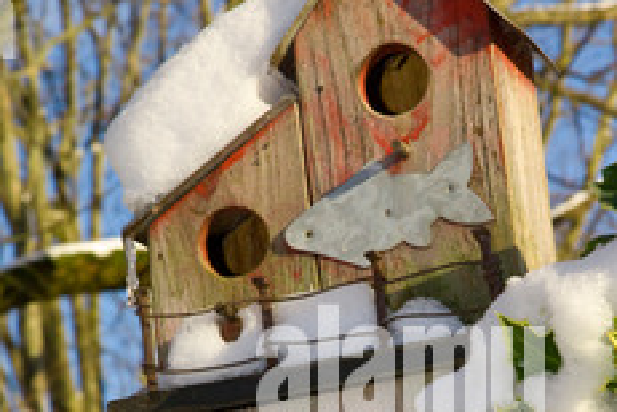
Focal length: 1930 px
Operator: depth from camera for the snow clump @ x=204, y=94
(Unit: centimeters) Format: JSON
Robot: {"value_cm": 121.7}
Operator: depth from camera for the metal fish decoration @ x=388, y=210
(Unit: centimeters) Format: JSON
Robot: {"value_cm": 116.6}
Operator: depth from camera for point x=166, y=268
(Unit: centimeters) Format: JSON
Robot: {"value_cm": 121.3}
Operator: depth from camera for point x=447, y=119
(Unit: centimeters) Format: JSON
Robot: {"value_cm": 116.8}
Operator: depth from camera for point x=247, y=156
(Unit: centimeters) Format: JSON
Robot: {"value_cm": 119.6}
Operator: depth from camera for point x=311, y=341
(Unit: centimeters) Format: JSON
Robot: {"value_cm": 115.8}
